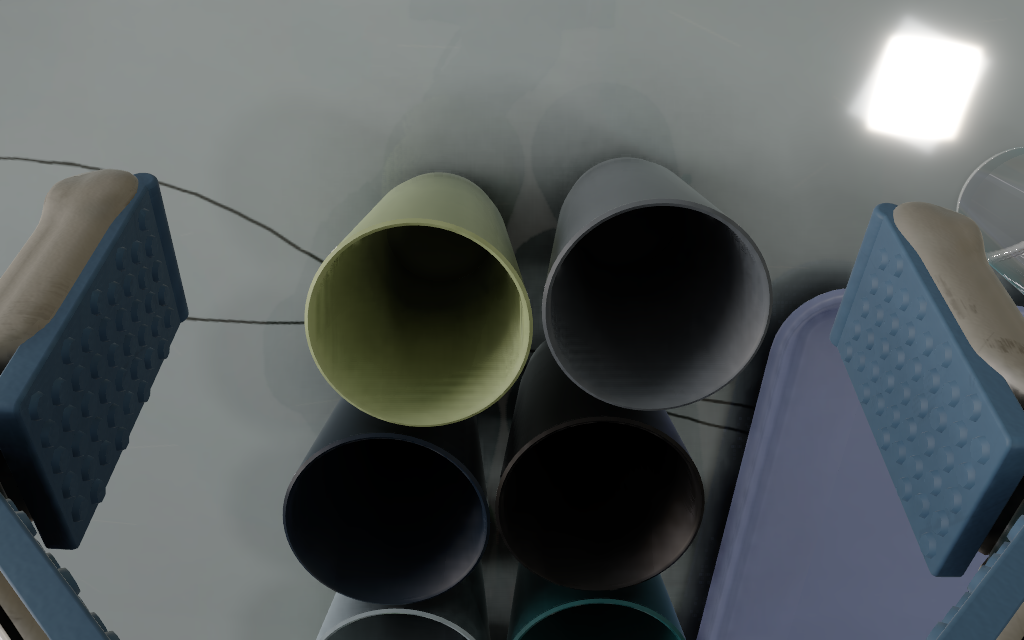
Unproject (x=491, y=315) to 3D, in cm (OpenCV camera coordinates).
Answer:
(-0.8, -0.2, 35.2)

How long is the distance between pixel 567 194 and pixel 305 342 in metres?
0.130

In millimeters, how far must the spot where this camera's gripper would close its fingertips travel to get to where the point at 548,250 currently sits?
258

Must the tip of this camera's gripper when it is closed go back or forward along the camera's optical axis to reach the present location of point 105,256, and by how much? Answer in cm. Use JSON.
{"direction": "back", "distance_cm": 2.3}

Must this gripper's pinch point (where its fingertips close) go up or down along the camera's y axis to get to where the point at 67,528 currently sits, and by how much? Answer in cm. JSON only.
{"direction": "down", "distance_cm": 3.3}

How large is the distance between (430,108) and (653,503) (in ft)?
0.573

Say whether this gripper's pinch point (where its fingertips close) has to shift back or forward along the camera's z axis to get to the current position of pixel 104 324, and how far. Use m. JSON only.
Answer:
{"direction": "back", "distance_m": 0.024}

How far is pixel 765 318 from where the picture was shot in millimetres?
296

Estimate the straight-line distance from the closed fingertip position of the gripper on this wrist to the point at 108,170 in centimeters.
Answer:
5.6

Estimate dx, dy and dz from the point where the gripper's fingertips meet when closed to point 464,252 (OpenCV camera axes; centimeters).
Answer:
(-2.0, -1.8, 25.3)

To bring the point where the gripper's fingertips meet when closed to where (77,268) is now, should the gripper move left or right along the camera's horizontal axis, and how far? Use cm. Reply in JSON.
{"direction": "left", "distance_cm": 5.1}

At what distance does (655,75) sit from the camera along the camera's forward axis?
364mm

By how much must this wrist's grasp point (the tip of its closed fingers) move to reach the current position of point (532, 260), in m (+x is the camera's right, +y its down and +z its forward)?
(0.008, -0.016, 0.259)

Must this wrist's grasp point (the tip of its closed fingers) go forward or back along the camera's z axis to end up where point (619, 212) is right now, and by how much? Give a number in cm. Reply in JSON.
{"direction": "forward", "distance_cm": 14.6}

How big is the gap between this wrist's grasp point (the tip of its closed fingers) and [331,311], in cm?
19.1

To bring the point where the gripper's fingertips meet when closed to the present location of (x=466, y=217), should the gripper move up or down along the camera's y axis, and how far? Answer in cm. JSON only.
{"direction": "up", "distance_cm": 2.3}

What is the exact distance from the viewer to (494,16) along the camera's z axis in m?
0.356

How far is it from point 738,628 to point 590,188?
0.258 metres

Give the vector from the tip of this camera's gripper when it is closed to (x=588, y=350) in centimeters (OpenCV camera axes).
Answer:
(2.6, 2.0, 19.0)

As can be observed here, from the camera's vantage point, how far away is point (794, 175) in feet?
1.247
